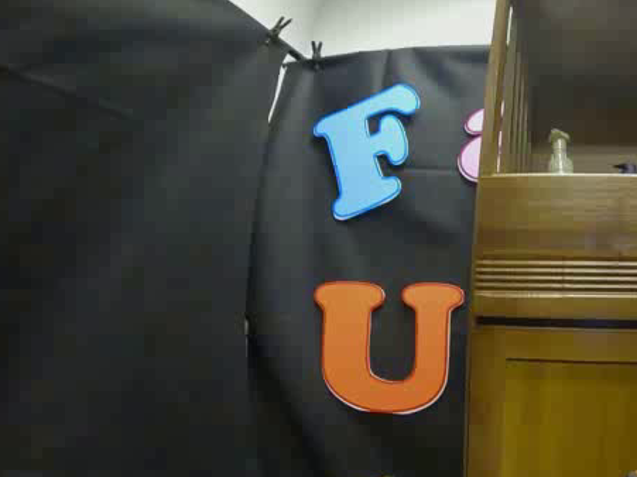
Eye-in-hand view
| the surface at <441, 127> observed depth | 36.9 inches. |
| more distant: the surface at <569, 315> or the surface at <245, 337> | The surface at <245, 337>. |
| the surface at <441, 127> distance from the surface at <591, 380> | 29.9 inches. |
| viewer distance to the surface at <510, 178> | 15.1 inches. |
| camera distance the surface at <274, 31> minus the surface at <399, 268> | 7.7 inches. |
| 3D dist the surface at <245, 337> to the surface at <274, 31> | 32.2 inches. |
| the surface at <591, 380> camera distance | 11.8 inches. |
